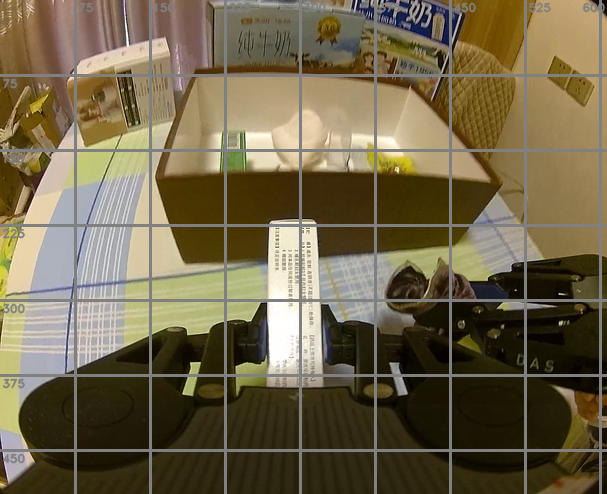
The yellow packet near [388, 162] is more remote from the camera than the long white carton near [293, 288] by 274mm.
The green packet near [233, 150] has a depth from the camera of 311mm.
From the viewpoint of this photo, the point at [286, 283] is 139mm away.
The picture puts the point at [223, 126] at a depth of 410mm.
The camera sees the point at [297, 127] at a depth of 374mm.
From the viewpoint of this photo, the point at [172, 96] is 400mm away.
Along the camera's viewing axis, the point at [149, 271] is 271mm out.
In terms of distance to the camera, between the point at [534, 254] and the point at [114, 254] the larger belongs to the point at [534, 254].
